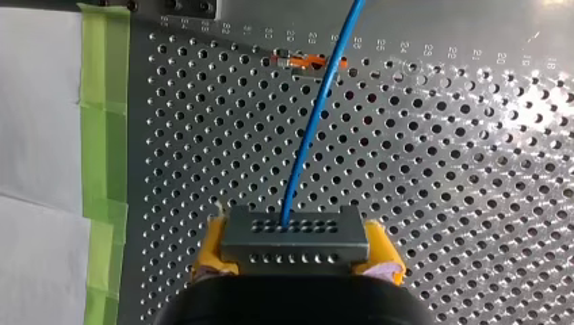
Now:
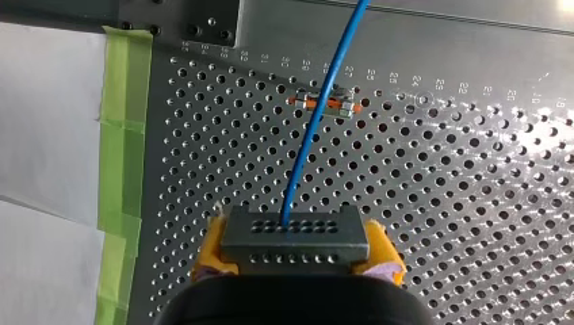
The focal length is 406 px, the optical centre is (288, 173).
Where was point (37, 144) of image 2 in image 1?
[15, 131]
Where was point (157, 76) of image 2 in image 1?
[137, 54]
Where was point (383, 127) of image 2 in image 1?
[372, 98]
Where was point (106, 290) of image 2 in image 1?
[95, 279]
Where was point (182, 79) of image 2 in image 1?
[162, 56]
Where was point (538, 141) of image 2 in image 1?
[529, 105]
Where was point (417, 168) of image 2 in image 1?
[408, 138]
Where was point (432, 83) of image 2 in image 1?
[421, 49]
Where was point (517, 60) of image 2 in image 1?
[506, 21]
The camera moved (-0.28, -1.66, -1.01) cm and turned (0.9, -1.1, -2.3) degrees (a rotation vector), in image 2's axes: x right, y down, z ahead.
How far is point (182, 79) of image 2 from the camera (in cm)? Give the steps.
Same point in image 1: (162, 56)
Lens distortion: small
Without the rotation = (162, 56) rotated by (-0.9, 1.1, 2.3) degrees = (176, 59)
Disparity in y = 59 - 79 = -20 px
Pixels from centre = 59 - 173 = -114 px
Depth = (focal length * move down - pixels from centre * move ahead) / disparity = (406 * (-1.66) - (-114) * (-1.01)) / (-20) = (-673.96 - 115.14) / (-20) = -789.1 / (-20) = 39.5 cm
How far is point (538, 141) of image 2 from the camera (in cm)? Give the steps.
Same point in image 1: (529, 105)
Lens distortion: small
Without the rotation = (529, 105) rotated by (-0.9, 1.1, 2.3) degrees = (542, 121)
Disparity in y = 121 - 141 = -20 px
Pixels from centre = 121 - 173 = -52 px
Depth = (focal length * move down - pixels from centre * move ahead) / disparity = (406 * (-1.66) - (-52) * (-1.01)) / (-20) = (-673.96 - 52.52) / (-20) = -726.48 / (-20) = 36.3 cm
